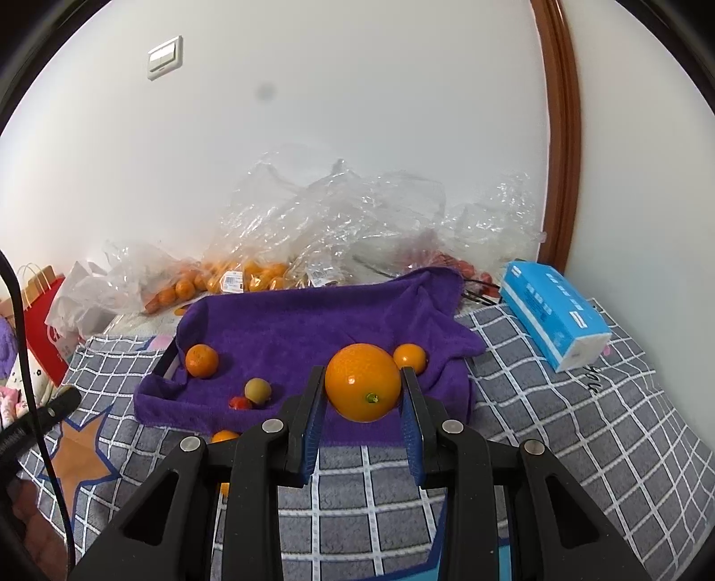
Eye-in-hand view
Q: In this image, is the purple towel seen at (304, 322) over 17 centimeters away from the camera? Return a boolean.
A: True
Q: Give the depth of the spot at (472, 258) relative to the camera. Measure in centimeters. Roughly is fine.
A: 43 centimeters.
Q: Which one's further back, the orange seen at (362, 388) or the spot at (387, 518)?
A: The spot at (387, 518).
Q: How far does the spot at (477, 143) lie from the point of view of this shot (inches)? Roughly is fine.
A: 16 inches.
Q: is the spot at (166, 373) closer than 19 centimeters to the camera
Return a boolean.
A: False
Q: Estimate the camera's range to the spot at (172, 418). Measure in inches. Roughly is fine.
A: 8 inches.
